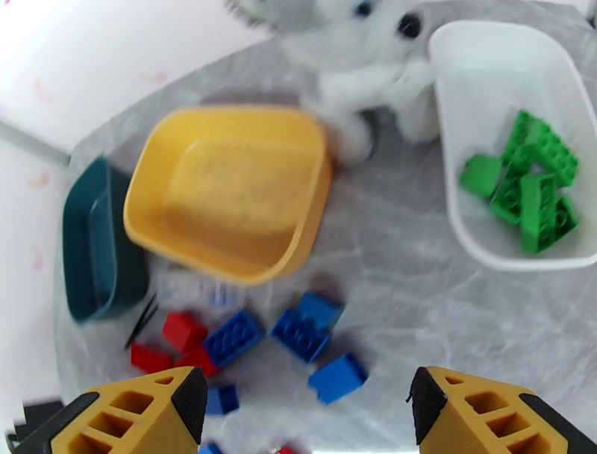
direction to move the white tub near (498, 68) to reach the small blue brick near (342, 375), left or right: left
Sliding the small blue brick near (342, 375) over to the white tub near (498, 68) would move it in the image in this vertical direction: up.
